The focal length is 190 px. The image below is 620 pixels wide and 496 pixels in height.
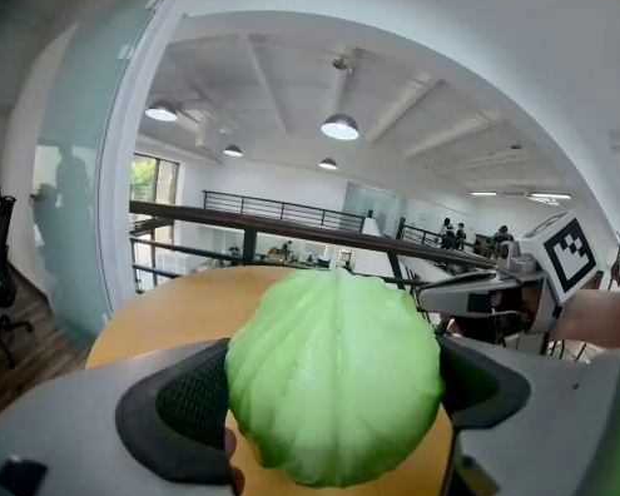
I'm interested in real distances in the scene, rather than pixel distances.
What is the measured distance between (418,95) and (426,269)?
4566 millimetres

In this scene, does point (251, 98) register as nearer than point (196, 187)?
Yes

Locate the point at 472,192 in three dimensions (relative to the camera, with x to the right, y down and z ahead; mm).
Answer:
(6401, -2241, 5693)

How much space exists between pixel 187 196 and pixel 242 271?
7086mm

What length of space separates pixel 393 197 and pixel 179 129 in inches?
291.23

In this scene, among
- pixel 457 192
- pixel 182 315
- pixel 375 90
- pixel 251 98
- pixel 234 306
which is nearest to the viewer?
pixel 182 315

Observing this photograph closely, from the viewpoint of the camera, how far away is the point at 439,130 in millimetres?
3877

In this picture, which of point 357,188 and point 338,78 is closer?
point 338,78

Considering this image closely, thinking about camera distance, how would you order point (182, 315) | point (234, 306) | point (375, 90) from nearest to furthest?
1. point (182, 315)
2. point (234, 306)
3. point (375, 90)

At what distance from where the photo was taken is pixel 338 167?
6.489 m

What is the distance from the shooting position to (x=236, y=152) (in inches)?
225.34

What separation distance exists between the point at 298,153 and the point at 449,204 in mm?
6283

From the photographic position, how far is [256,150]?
21.484 ft

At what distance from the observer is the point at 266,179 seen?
269.59 inches

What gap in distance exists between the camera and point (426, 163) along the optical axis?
590.3 centimetres

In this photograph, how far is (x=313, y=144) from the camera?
6.335 meters

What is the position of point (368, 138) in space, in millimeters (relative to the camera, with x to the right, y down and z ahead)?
(1913, -3721, 5597)

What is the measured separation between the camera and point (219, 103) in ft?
14.304

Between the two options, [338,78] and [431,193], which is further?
[431,193]

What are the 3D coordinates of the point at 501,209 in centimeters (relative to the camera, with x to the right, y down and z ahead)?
(694.1, -140.7, 477.4)

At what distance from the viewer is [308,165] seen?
6.572 meters

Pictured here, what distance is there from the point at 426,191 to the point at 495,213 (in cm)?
290.0

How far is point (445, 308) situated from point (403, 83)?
4.450 metres
